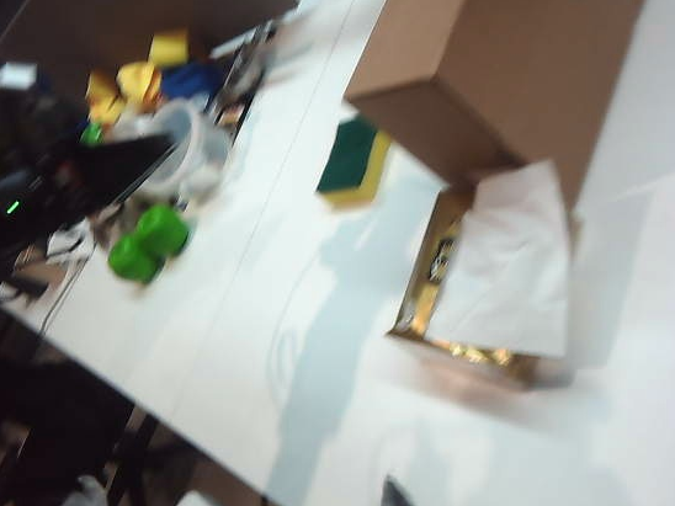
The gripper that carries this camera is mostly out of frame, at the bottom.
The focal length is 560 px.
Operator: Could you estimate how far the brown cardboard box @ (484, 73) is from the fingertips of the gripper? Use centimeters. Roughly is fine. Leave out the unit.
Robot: 33
